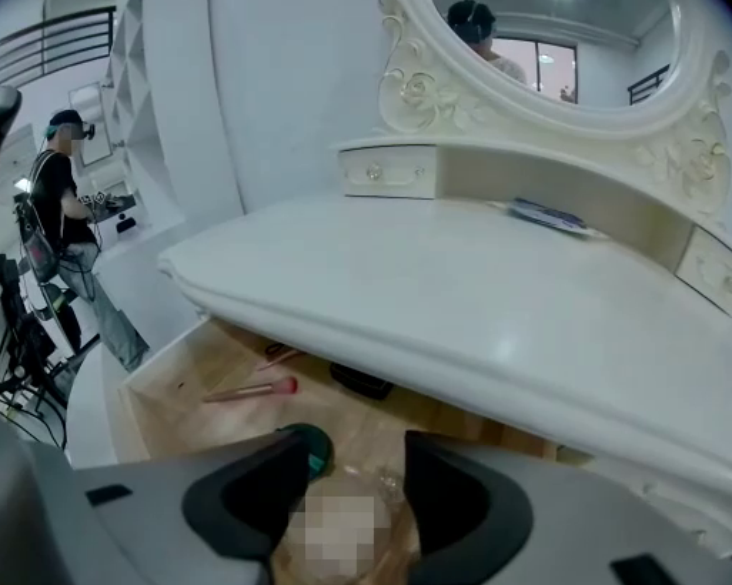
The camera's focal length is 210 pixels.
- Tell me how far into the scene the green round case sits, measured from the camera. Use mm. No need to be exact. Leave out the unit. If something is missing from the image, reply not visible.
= 153
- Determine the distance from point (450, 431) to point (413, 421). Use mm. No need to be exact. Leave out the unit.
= 35
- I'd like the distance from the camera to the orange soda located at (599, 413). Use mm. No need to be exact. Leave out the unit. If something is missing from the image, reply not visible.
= not visible
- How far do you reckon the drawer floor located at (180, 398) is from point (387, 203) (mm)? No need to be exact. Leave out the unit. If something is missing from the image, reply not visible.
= 365
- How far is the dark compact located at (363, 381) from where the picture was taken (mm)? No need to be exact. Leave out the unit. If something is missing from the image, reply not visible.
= 197
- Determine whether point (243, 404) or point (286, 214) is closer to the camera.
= point (243, 404)
